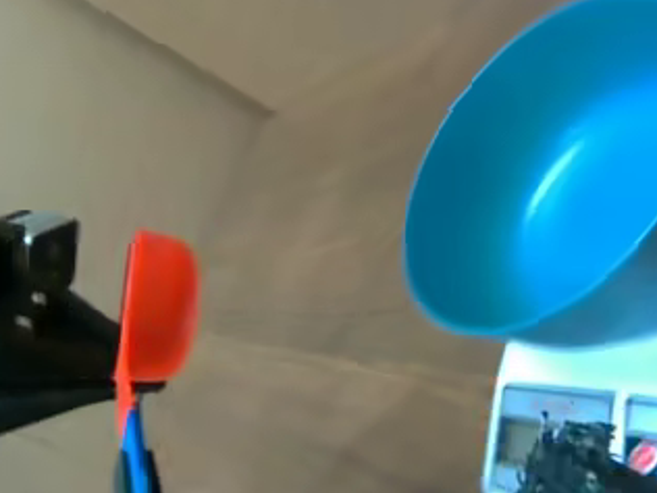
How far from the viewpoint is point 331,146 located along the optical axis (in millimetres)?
802

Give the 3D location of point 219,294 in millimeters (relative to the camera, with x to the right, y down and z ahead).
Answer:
(-151, 65, 923)

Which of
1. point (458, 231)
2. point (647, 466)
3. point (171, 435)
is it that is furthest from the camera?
point (171, 435)

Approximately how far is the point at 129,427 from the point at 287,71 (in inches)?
30.68

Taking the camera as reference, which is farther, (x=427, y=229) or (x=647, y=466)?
(x=427, y=229)

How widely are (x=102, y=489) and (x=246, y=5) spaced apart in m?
0.72

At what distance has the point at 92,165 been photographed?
38.29 inches

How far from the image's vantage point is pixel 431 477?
0.44m

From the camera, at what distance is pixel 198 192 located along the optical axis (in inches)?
41.71

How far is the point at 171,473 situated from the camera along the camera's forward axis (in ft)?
2.58

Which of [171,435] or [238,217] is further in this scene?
[238,217]

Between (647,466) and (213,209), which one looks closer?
(647,466)

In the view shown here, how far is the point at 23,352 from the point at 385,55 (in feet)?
2.05

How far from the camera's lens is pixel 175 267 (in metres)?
0.26

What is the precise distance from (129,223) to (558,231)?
750 mm

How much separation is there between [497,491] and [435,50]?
444 millimetres

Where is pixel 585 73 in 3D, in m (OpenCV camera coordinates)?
(0.126, -0.087, 0.363)

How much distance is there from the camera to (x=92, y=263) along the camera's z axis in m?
0.97

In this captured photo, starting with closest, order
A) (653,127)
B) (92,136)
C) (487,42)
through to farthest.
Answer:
(653,127)
(487,42)
(92,136)

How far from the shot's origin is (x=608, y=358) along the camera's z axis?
33.7 centimetres

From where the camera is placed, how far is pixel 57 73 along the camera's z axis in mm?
942

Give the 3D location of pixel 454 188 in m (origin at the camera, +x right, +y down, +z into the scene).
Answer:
(0.068, -0.033, 0.396)

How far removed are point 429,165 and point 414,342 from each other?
0.17 meters
